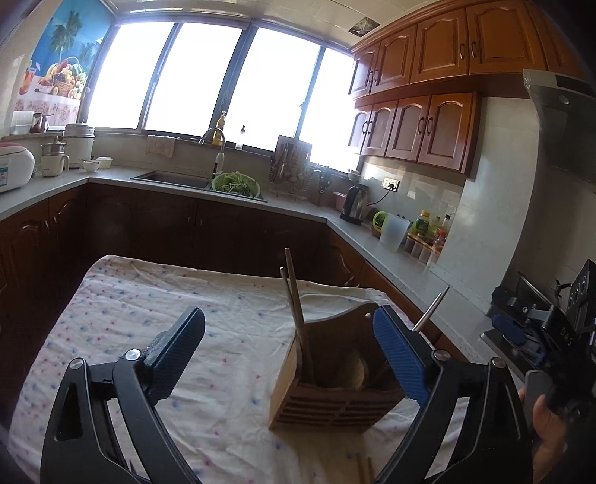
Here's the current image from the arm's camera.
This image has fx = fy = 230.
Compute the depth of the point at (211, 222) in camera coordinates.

Approximately 1169 millimeters.

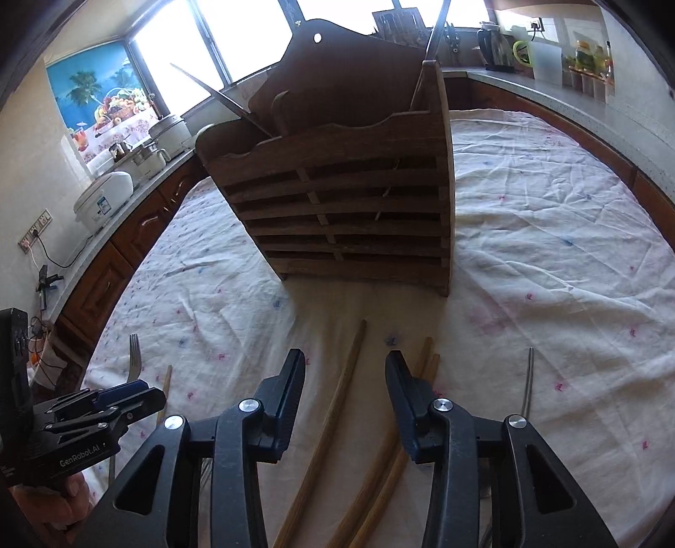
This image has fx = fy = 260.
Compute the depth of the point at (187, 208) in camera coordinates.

Approximately 473 millimeters.

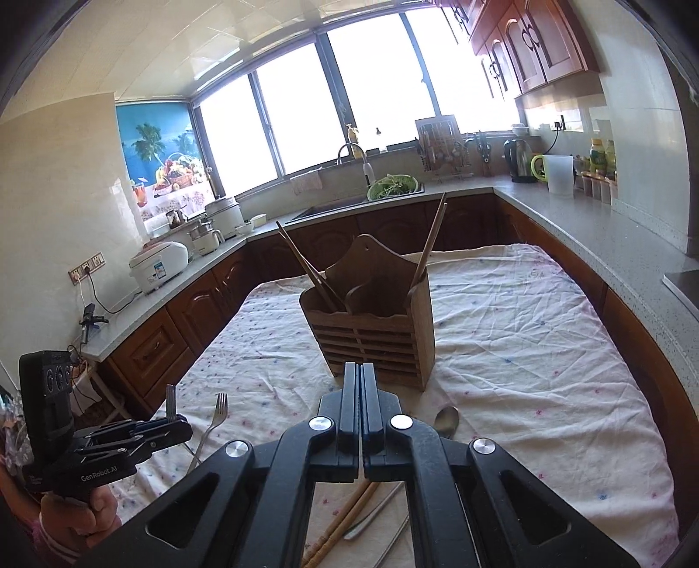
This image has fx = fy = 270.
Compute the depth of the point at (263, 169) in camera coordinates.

Approximately 2031 millimeters.

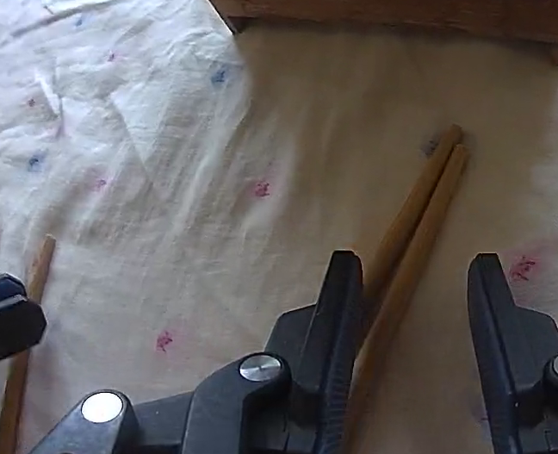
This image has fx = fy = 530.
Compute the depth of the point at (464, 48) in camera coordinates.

Approximately 158 millimeters.

